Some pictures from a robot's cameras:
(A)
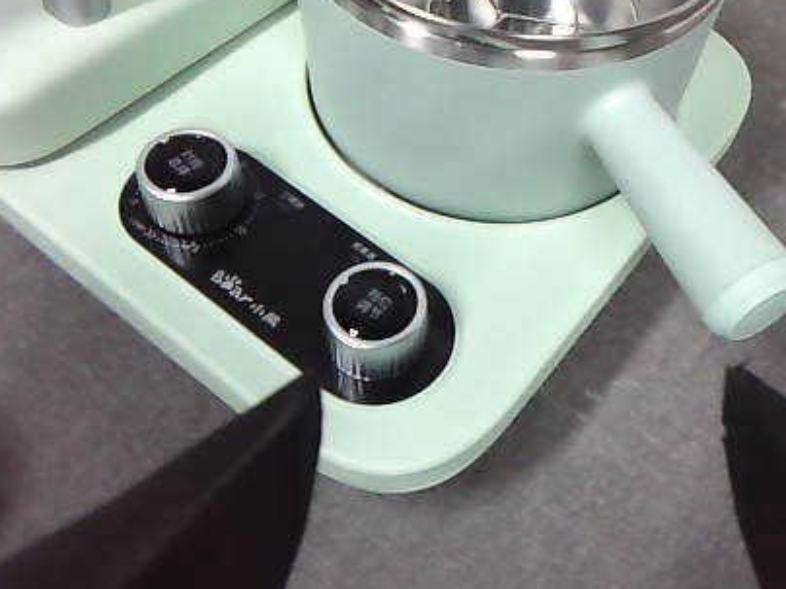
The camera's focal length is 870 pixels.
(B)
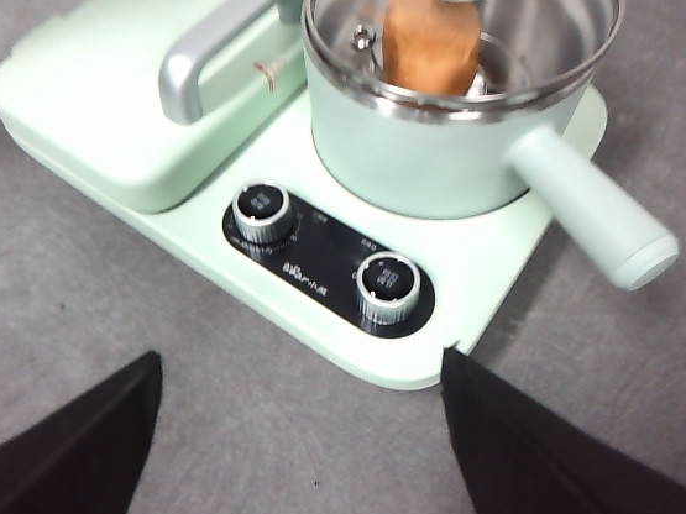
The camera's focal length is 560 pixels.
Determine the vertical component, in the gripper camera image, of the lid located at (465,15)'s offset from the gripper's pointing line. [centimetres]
7.3 cm up
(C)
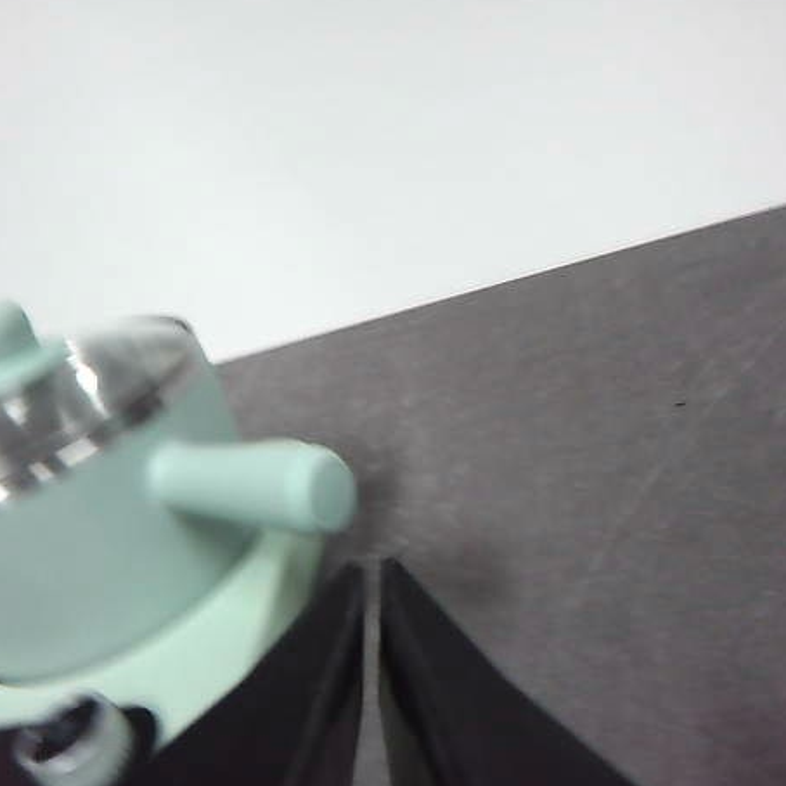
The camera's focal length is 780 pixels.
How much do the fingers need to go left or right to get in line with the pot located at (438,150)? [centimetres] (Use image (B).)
6.8 cm right
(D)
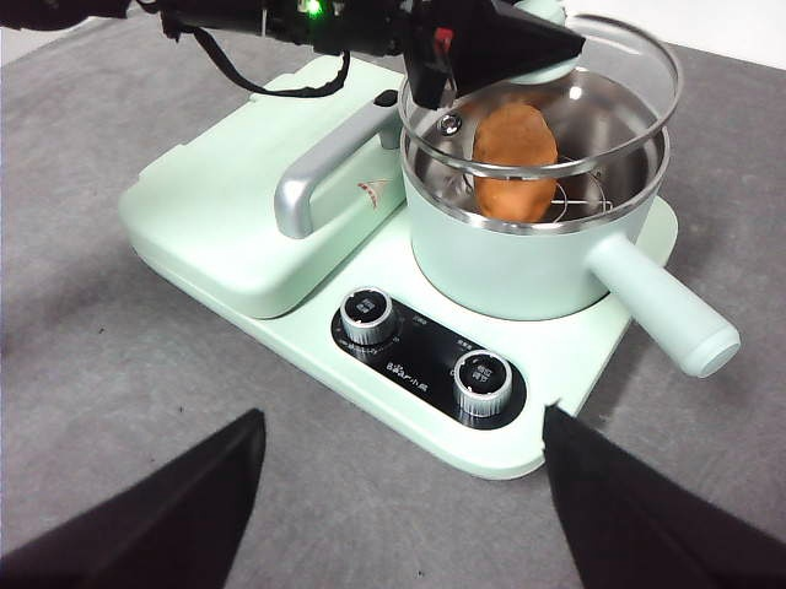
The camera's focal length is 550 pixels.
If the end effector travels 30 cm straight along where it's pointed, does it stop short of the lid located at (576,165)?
no
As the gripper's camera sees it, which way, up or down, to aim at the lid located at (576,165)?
up
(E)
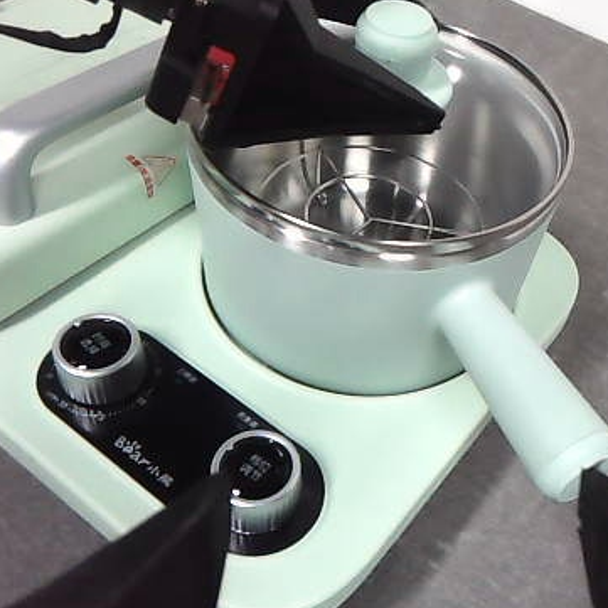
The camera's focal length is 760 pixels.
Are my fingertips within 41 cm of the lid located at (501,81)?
yes
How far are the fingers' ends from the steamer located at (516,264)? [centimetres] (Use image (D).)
20.9 cm
